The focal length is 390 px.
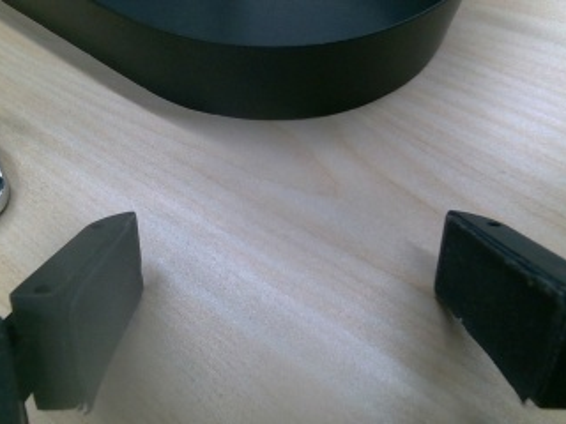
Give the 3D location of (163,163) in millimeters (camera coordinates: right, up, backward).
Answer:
(-38, 15, -120)

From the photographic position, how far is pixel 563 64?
5.87 inches

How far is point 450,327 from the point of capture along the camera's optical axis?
102 millimetres

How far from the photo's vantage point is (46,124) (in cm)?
12.5

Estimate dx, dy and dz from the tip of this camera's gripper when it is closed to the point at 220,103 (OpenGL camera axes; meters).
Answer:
(-0.022, 0.042, -0.013)

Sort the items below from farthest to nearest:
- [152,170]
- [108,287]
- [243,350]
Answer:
[152,170]
[243,350]
[108,287]

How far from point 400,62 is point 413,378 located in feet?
0.312

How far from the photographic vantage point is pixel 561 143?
132mm

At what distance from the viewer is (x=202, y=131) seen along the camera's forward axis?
0.416 ft

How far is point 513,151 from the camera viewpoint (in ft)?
0.425

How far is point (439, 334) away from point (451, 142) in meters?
0.064

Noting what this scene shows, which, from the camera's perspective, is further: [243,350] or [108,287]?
[243,350]

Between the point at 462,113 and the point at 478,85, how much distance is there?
0.016m

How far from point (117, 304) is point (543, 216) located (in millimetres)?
120

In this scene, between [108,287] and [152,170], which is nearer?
[108,287]

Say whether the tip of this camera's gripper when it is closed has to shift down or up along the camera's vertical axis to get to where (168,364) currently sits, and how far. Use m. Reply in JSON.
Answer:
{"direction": "down", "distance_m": 0.031}

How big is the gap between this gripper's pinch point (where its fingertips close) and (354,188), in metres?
0.026

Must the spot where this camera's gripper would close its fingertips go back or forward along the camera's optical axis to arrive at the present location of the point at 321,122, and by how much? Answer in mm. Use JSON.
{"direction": "forward", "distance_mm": 19}

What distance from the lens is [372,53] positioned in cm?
11.6

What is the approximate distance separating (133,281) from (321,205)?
5.7cm

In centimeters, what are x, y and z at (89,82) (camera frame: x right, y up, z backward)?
(-7.0, 4.7, -13.5)

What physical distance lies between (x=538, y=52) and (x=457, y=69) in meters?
0.034

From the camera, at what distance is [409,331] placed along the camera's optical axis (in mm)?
100

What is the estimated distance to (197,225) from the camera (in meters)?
0.110

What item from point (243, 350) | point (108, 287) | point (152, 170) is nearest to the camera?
point (108, 287)

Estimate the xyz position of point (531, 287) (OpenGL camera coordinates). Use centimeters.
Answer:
(4.0, -1.2, -6.5)

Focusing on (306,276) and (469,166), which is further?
(469,166)
